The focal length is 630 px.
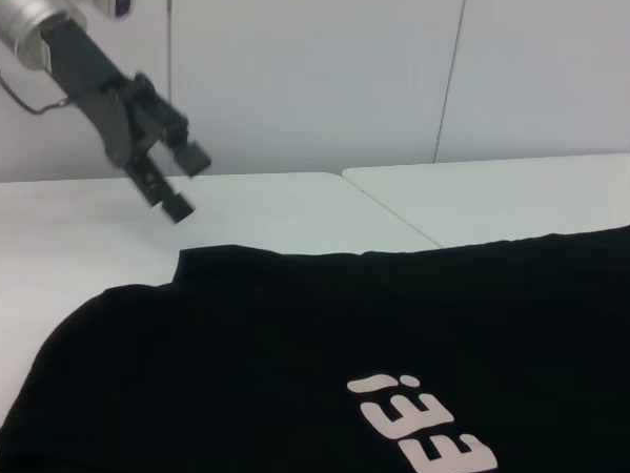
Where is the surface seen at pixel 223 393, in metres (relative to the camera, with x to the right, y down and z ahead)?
(-0.057, 0.098, 0.399)

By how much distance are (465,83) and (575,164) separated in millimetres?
227

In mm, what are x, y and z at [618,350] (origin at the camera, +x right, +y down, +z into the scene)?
(237, 89, 495)

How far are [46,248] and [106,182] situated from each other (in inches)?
7.02

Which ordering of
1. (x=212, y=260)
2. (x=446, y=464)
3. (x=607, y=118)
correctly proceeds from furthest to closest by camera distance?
(x=607, y=118) → (x=212, y=260) → (x=446, y=464)

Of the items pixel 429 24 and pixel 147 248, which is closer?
pixel 147 248

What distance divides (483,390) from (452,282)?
0.157 metres

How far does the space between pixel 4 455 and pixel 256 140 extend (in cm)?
58.7

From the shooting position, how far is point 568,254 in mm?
656

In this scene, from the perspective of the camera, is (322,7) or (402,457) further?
(322,7)

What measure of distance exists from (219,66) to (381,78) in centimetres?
22.7

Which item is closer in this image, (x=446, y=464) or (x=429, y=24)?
(x=446, y=464)

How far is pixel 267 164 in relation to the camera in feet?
2.897

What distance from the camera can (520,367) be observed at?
46.1 cm

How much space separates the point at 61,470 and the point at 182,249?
259mm

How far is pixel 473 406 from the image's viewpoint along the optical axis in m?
0.413

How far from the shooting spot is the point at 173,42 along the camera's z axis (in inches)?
30.69

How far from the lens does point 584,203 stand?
82.5 cm

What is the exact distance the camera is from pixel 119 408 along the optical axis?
0.378m

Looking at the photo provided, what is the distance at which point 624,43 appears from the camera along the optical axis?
1006 millimetres

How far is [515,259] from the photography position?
63.2 cm

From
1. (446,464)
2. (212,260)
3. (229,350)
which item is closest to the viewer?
(446,464)

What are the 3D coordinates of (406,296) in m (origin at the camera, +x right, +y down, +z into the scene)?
(0.078, 0.052, 0.540)
